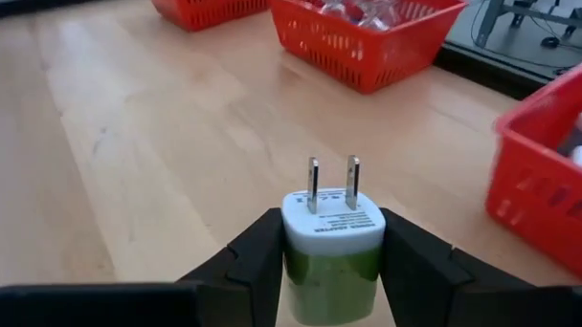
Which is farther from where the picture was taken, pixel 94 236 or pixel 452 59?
pixel 452 59

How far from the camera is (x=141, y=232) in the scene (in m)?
0.164

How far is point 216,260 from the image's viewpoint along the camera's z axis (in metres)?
0.068

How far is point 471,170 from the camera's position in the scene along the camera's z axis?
18.8cm

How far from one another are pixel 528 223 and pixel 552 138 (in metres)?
0.071

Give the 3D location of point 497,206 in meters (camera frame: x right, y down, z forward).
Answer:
(0.104, 0.021, 0.152)

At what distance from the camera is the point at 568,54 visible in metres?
2.057

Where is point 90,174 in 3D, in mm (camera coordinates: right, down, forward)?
(-128, 7, 200)

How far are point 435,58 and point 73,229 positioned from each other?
30.6cm

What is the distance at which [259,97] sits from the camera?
0.857ft

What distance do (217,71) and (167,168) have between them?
13.3cm

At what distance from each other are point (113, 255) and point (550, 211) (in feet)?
0.664

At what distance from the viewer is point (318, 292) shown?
90mm

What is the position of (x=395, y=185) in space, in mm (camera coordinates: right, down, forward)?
(62, 13, 182)

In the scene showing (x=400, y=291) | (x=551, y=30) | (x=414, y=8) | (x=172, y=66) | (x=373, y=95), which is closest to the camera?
(x=400, y=291)

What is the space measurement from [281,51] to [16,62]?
0.274 meters

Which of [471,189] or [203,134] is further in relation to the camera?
[203,134]

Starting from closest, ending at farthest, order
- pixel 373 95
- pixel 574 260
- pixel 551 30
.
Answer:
pixel 574 260
pixel 373 95
pixel 551 30

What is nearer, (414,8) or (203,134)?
(203,134)

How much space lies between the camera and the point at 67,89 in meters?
0.282

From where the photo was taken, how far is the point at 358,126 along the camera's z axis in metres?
0.226

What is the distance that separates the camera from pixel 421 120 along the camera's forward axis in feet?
0.746

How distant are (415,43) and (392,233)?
0.206 meters
